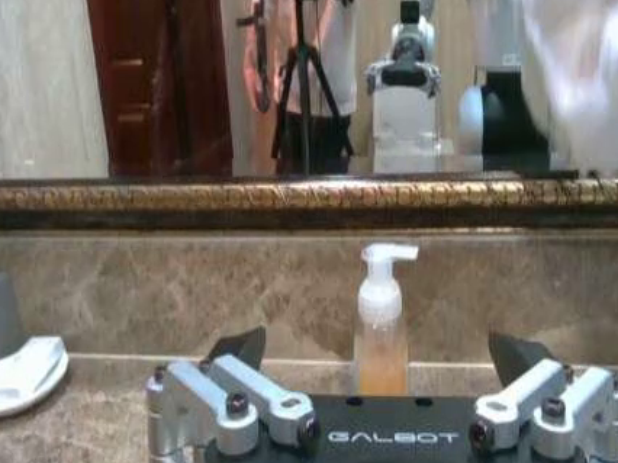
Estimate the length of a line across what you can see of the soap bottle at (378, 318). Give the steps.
Actual size: about 4.4 cm
Endpoints: (357, 317), (403, 320)
Size in pixels = sqrt((403 - 357)^2 + (320 - 317)^2) = 46 px
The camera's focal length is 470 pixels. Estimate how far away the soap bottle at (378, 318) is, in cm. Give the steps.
Distance from the camera = focal length * actual size / size in pixels = 470 * 4.4 / 46 = 45.0 cm
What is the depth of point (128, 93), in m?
1.855
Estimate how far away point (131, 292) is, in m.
0.575
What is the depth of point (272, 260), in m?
0.552
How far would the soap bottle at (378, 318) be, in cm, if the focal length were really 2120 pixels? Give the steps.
Distance from the camera = focal length * actual size / size in pixels = 2120 * 4.4 / 46 = 202.8 cm
